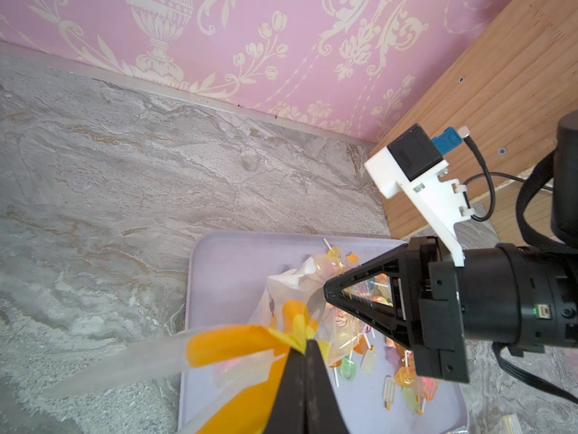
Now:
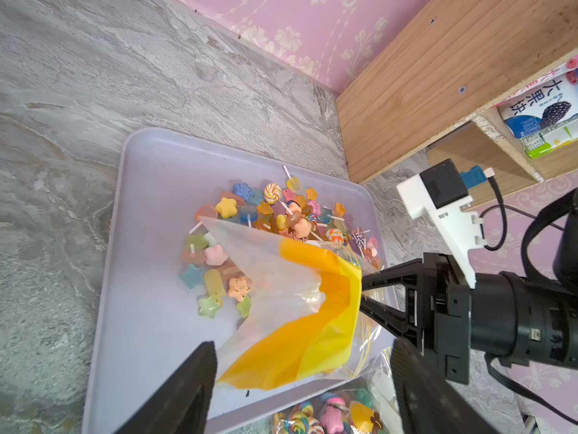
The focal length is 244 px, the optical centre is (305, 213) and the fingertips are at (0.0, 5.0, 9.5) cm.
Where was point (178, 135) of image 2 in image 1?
[232, 231]
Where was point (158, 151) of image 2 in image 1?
[217, 249]
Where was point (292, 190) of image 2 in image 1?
[333, 260]
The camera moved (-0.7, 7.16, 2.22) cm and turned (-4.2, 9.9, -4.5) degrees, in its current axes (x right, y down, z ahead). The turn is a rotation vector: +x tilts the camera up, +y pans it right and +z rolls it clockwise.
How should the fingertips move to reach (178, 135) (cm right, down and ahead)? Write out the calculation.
In image 1: (232, 231)
Lens distortion: small, but non-square pixels can throw off triangulation
Depth: about 26.8 cm
Right of the camera: about -14.0 cm
Down from the camera: about -8.1 cm
From the fingertips = (right, down, depth) - fingertips = (-14.0, -8.1, 26.8) - (0.0, 5.0, 9.5) = (-14.0, -13.1, 17.3) cm
Would closing now pinch that exact spot? no
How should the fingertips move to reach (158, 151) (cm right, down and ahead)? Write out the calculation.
In image 1: (217, 249)
Lens distortion: small, but non-square pixels can throw off triangulation
Depth: about 25.9 cm
Right of the camera: about -15.6 cm
Down from the camera: about -6.2 cm
From the fingertips = (right, down, depth) - fingertips = (-15.6, -6.2, 25.9) - (0.0, 5.0, 9.5) = (-15.6, -11.2, 16.4) cm
Would closing now pinch that exact spot? no
